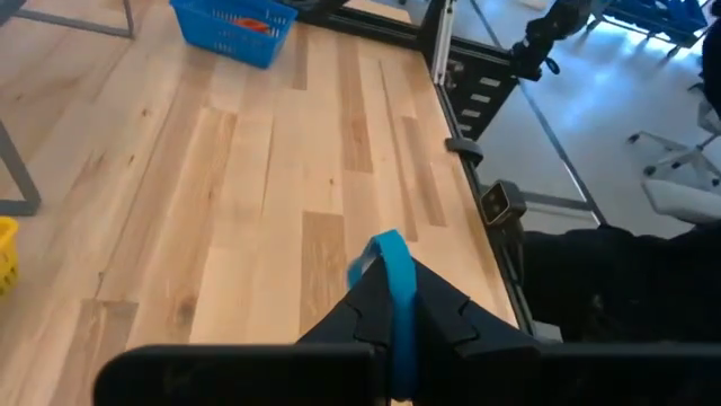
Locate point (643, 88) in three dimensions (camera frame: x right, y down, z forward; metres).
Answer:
(2.913, -1.221, 3.735)

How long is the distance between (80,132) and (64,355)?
0.782ft

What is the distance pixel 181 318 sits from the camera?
29.6cm

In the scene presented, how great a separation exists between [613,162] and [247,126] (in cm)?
283.2

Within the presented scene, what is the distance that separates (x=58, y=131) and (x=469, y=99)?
74.0 cm

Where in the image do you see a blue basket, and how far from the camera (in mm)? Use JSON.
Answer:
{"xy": [234, 26], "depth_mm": 503}

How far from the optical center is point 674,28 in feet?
13.925

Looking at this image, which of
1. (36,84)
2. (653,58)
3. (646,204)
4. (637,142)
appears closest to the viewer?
(36,84)

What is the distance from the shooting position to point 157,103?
44.1 cm

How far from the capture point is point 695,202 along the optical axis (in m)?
0.789

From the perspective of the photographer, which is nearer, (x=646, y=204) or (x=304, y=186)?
(x=304, y=186)

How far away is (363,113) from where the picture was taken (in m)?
0.552

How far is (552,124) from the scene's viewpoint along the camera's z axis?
263.9cm

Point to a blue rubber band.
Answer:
(391, 262)

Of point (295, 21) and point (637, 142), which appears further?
point (637, 142)

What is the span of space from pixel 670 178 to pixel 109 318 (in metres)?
3.327

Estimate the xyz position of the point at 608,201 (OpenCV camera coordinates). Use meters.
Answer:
(1.504, -0.032, 2.208)

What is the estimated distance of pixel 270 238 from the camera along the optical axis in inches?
14.48

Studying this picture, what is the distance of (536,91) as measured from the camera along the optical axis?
116.06 inches
